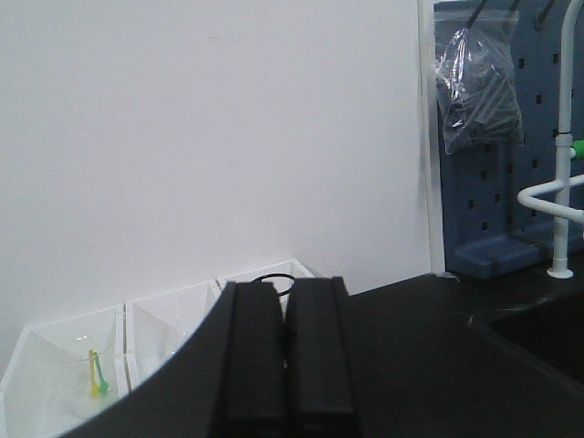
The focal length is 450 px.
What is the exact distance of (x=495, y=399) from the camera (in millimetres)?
600

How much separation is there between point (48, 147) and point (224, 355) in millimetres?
696

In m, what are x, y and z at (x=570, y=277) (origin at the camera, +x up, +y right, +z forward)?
(-0.151, 0.556, 0.878)

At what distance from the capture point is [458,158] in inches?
35.73

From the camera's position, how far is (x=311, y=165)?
83.6 centimetres

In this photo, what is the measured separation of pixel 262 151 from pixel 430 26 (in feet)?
1.272

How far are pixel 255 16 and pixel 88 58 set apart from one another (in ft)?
0.888

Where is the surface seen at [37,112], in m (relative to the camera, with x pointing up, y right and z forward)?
(0.128, -0.361, 0.666)

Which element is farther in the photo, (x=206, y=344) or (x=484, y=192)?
(x=484, y=192)

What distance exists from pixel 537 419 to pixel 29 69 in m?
0.823

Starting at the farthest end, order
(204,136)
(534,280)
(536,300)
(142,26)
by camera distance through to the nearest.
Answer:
1. (534,280)
2. (536,300)
3. (204,136)
4. (142,26)

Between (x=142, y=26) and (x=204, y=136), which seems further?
(x=204, y=136)

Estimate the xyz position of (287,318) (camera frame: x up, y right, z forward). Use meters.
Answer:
(-0.026, 0.001, 0.099)

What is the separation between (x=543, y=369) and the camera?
64.4 centimetres

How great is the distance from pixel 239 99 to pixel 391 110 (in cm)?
30.3

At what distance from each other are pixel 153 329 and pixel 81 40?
47.5 centimetres

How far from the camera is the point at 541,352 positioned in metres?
0.816

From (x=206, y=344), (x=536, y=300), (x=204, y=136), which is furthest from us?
(x=536, y=300)

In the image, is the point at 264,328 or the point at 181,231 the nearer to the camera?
the point at 264,328

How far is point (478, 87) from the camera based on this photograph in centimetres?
83.6

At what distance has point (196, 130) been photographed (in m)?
0.750

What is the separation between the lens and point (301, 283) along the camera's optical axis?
0.108 metres

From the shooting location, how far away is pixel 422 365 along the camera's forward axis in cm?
68.3
